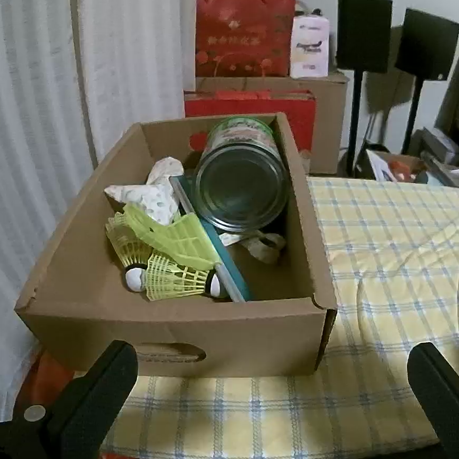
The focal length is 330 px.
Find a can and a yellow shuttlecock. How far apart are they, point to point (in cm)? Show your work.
Can: at (240, 181), depth ≈ 34.0 cm
Yellow shuttlecock: at (132, 252), depth ≈ 32.2 cm
Offset across the image ≈ 13.7 cm
Depth offset = 34.0 - 32.2 = 1.8 cm
Distance = √(offset across the image² + depth offset²) = √(13.7² + 1.8²) = 13.8 cm
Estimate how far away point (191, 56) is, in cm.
66.0
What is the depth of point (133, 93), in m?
0.468
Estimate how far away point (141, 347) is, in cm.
22.2
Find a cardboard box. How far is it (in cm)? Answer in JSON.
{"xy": [77, 305], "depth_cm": 19.9}
